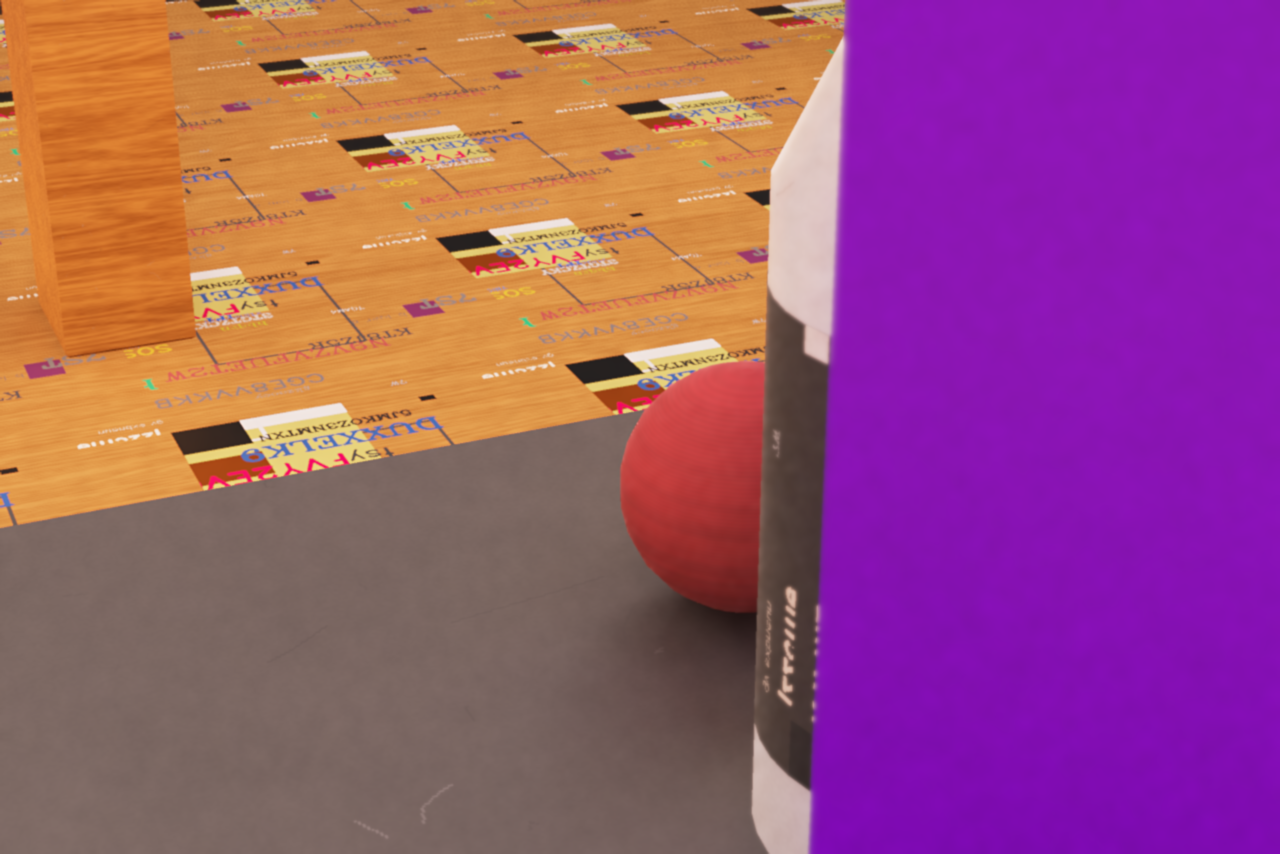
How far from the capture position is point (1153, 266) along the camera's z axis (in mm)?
153

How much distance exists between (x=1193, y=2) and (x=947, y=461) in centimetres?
4.2

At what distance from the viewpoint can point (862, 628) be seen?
18.1 cm

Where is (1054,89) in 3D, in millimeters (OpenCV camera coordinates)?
(29, -24, 153)

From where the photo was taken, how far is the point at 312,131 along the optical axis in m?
2.878

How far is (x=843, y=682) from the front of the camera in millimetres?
184

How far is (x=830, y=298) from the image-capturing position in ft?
0.813

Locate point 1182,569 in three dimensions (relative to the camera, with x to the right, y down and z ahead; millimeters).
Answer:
(40, 11, 160)

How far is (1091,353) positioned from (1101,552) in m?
0.016

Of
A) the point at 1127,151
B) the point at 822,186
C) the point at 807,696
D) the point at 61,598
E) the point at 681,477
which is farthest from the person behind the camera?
the point at 61,598

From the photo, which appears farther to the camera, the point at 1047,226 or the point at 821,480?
the point at 821,480

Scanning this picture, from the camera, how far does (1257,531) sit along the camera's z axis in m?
0.155

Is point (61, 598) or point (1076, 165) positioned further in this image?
point (61, 598)

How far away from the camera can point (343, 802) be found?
30.0 centimetres

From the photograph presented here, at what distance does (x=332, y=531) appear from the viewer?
1.220 feet

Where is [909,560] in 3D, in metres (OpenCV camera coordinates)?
(0.022, 0.011, 0.175)

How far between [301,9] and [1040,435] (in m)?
3.406

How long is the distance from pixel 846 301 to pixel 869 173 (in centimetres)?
1.1

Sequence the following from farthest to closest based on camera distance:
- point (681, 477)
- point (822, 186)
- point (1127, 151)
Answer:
point (681, 477) > point (822, 186) > point (1127, 151)

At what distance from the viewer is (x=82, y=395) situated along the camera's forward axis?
6.930 feet

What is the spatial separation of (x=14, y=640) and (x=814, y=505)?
5.69 inches

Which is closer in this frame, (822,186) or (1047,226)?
(1047,226)
